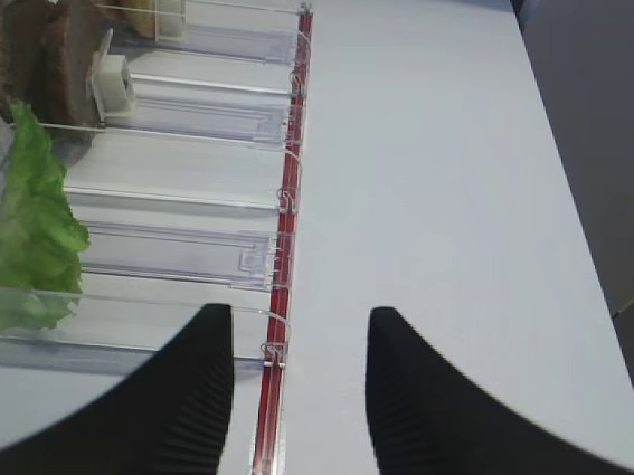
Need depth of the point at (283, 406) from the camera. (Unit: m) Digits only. 0.29
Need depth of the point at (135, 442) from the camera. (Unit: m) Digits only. 0.07
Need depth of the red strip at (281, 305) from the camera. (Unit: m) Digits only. 0.32
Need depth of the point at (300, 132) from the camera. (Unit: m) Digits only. 0.40
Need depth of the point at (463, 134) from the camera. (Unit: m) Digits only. 0.42
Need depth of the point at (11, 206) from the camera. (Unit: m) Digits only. 0.28
